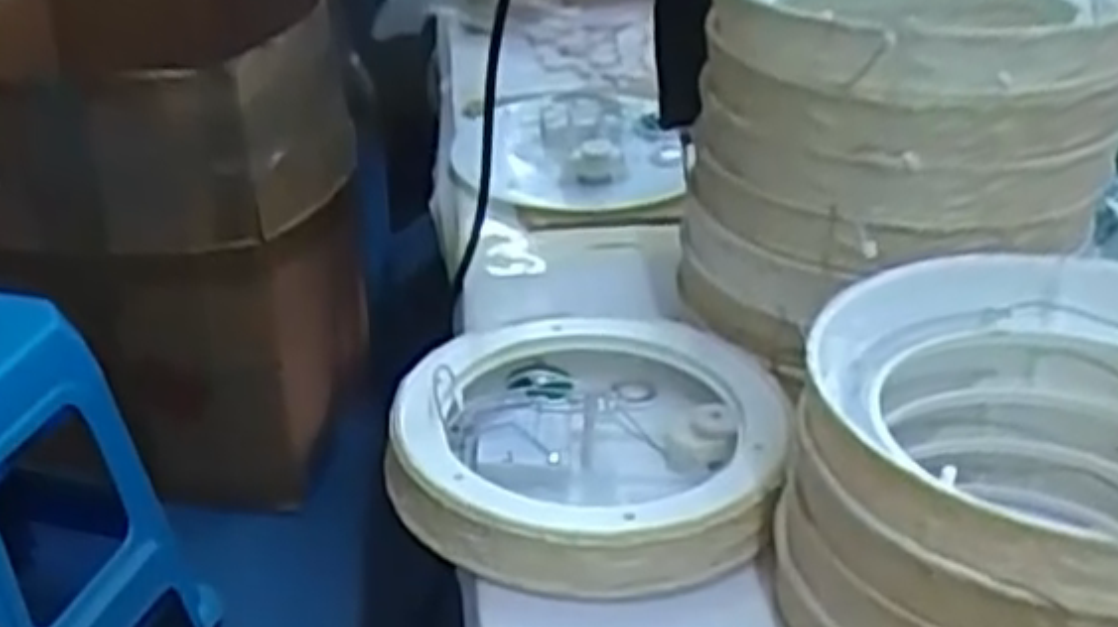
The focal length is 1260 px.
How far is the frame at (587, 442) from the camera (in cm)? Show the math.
Endpoints: (384, 454), (787, 452)
Real size ~ 21.5 cm
Size in pixels = sqrt((787 - 384)**2 + (454 - 452)**2) = 403 px
Depth = focal length * real size / size in pixels = 1260 * 21.5 / 403 = 67.2 cm
